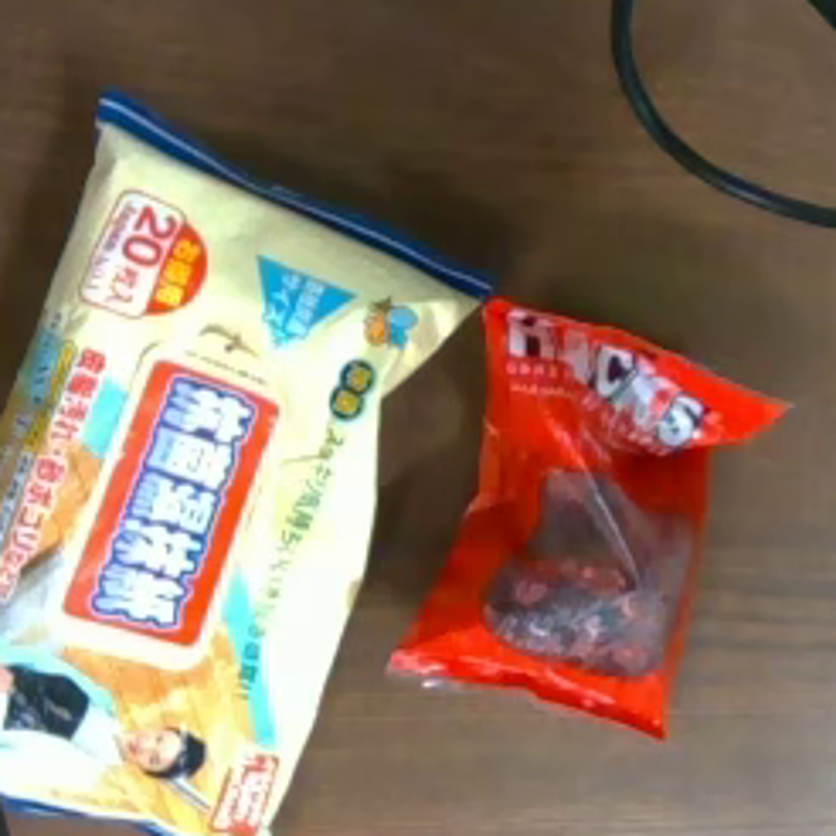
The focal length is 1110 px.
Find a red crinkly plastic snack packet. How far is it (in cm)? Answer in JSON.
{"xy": [559, 606], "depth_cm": 36.1}
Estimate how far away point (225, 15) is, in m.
0.385
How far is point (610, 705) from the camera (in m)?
0.383
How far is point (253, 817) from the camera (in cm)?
36.0
